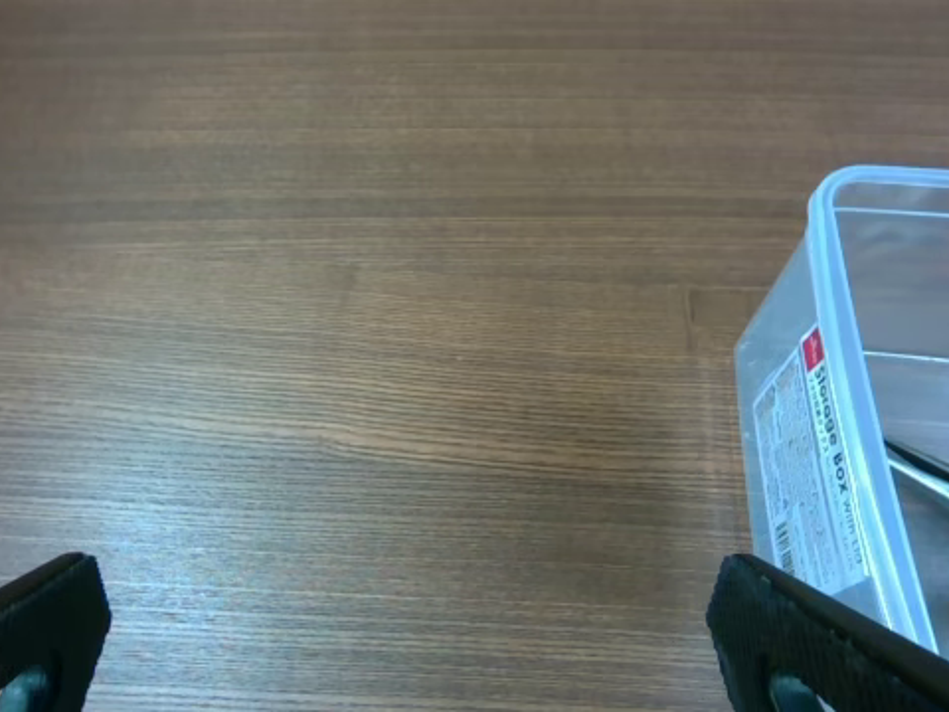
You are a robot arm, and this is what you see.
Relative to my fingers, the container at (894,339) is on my right.
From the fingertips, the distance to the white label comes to 6.4 inches.
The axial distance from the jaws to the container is 7.3 inches.
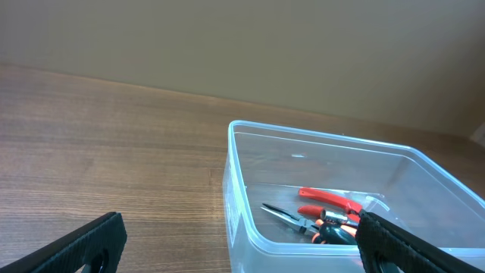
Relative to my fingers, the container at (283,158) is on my right.
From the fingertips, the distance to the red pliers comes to 11.4 inches.
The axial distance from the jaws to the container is 9.3 inches.
